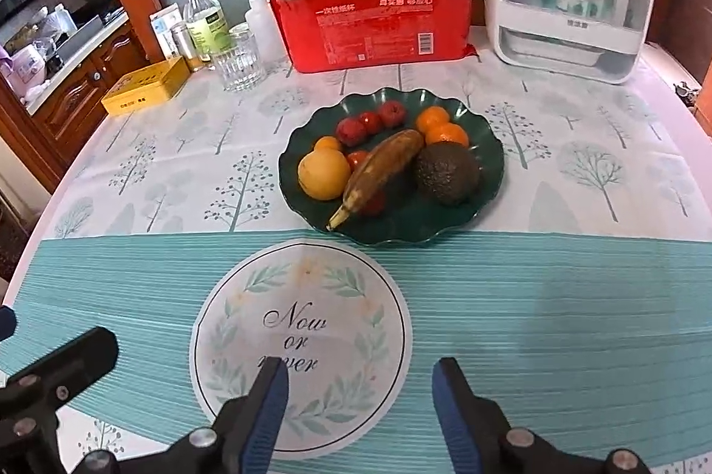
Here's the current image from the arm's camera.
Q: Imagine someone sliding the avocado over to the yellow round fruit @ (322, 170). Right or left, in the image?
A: left
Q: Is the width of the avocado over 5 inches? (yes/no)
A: no
